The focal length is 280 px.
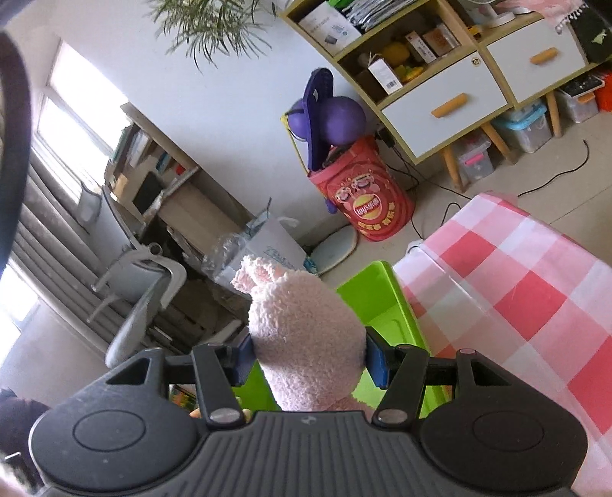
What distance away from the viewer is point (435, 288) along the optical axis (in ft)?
0.980

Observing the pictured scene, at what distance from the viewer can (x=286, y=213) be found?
1.328 m

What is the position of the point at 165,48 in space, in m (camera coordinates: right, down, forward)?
(-0.599, -0.908, 0.816)

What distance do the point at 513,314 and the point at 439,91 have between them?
0.693 meters

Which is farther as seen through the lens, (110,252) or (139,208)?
(139,208)

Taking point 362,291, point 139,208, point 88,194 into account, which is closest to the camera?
point 362,291

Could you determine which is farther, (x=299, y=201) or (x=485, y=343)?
(x=299, y=201)

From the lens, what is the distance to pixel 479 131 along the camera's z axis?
728 mm

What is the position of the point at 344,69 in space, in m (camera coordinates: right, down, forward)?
(0.097, -0.532, 0.638)

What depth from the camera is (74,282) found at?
1215 mm

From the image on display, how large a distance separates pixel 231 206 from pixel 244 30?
2.931 ft

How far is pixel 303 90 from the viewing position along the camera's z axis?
0.923m

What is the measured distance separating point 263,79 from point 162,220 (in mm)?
719

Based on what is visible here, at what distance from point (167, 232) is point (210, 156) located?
1.311ft

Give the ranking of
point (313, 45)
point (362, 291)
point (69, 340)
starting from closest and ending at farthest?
point (362, 291)
point (313, 45)
point (69, 340)

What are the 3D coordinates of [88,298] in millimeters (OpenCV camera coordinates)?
(-1243, 187, 1253)

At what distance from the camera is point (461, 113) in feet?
2.108

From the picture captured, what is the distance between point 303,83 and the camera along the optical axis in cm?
90.5

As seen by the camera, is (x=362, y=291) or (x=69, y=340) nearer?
(x=362, y=291)

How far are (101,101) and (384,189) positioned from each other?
1705 mm

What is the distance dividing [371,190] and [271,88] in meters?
0.555

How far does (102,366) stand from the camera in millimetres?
1307

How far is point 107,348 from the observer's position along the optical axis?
123.6 centimetres
